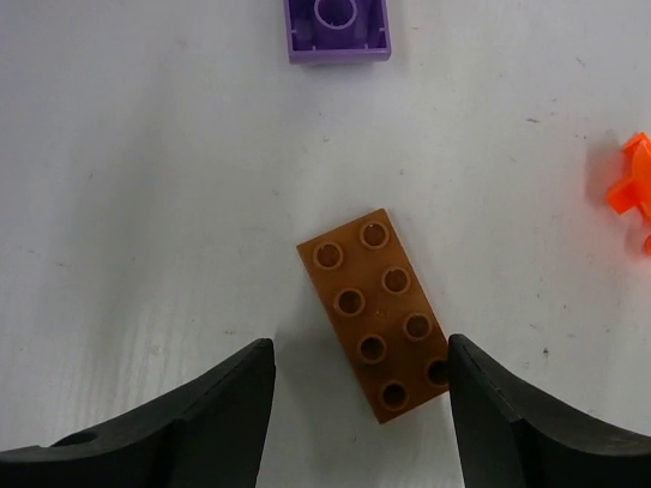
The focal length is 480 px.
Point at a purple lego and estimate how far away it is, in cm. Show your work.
Position in the image: (331, 29)
Opposite edges: (287, 29), (387, 29)
Size in the image = 387 - 287 = 100 px
Real size ≈ 3.1 cm
Depth = focal length * real size / size in the image = 480 * 3.1 / 100 = 14.9 cm
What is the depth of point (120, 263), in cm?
15.3
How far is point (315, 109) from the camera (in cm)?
16.4
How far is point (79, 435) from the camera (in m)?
0.077
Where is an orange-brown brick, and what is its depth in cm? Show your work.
Position in the image: (381, 317)
Opposite edges: (339, 227), (421, 401)
Size in the image = sqrt((421 - 339)^2 + (401 - 227)^2) = 192 px
Real size ≈ 6.2 cm
Depth = focal length * real size / size in the image = 480 * 6.2 / 192 = 15.5 cm
